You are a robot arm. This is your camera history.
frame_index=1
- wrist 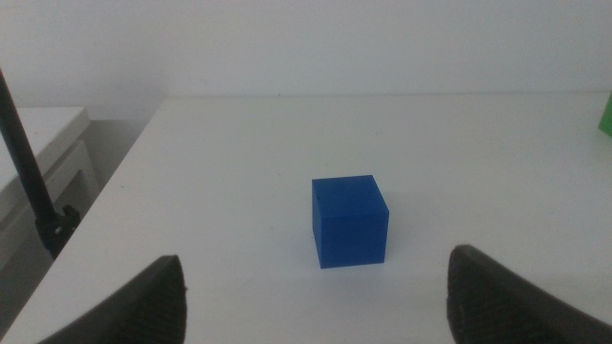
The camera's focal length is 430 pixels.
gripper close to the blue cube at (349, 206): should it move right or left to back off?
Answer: left
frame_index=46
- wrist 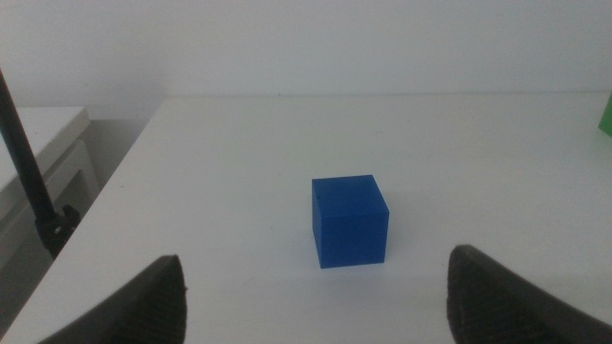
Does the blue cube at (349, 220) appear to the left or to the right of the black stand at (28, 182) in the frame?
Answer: right
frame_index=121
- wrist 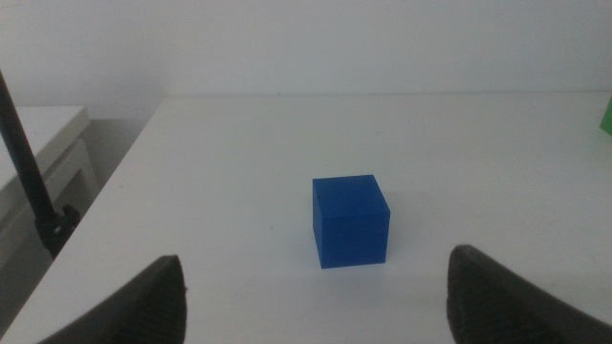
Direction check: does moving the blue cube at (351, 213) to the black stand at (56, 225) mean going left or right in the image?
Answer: left
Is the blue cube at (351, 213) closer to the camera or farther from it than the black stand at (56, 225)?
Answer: closer
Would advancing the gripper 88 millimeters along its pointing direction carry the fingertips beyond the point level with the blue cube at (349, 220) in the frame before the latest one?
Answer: No
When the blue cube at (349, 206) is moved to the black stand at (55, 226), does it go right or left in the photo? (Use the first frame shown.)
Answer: left
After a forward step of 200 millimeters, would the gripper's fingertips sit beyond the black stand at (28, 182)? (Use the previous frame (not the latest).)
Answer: No
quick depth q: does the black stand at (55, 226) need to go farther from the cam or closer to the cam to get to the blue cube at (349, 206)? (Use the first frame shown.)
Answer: closer
